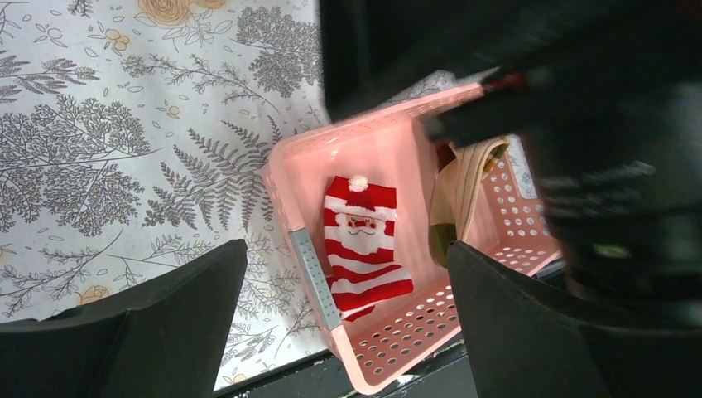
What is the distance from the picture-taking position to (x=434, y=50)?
7.6 centimetres

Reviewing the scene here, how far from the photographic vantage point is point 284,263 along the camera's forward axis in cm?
33.7

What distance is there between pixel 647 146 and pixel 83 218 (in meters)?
0.331

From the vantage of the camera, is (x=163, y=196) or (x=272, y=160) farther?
(x=163, y=196)

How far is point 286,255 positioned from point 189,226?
3.49 inches

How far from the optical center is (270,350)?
12.77 inches

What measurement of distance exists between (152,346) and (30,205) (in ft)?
0.842

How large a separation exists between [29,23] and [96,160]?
107 millimetres

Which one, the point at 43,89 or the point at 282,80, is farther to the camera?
the point at 282,80

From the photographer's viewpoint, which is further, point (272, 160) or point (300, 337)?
point (300, 337)

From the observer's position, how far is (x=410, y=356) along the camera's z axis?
0.302 meters

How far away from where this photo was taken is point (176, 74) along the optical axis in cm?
30.4

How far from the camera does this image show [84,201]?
10.53 inches

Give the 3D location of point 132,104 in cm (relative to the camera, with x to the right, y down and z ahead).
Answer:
(-18.0, -8.0, 28.6)

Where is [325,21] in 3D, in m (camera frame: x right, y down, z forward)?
(-0.009, -0.058, 0.114)

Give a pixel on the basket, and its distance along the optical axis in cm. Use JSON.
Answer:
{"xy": [364, 149], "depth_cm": 38.1}

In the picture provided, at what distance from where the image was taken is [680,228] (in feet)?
0.294

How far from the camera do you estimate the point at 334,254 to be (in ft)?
1.069
